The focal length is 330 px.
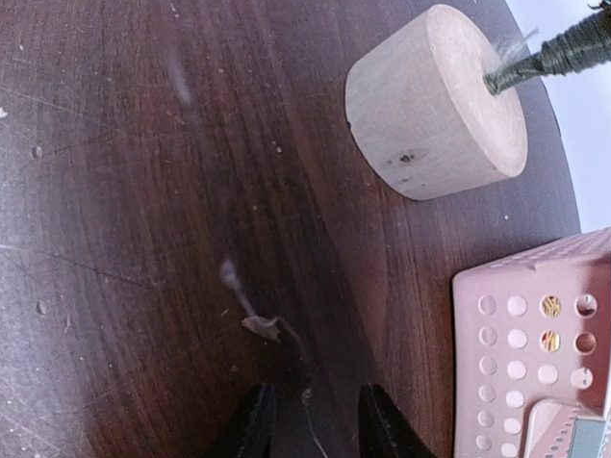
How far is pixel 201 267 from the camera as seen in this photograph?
91 mm

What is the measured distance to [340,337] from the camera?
0.370ft

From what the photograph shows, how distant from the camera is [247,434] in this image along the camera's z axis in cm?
6.5

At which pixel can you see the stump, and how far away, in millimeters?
(436, 103), 96 millimeters

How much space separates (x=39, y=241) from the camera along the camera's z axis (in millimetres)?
67

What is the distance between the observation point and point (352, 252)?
0.396ft

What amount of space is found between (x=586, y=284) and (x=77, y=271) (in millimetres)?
163

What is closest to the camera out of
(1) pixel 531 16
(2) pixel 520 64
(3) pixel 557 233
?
(2) pixel 520 64

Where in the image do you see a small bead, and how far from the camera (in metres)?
(263, 328), 0.098 metres

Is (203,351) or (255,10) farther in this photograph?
(255,10)

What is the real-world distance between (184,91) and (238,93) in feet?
0.063

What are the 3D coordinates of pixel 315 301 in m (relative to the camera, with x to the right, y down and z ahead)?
(0.003, 0.025, 0.110)

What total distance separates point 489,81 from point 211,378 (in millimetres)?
145

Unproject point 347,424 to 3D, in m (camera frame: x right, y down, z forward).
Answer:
(0.016, 0.075, 0.109)

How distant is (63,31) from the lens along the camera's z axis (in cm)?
7.2

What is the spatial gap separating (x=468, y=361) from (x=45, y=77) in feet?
0.668

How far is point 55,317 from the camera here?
0.220 ft

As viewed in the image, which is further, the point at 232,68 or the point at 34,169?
the point at 232,68

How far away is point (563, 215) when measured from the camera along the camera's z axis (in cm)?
29.4
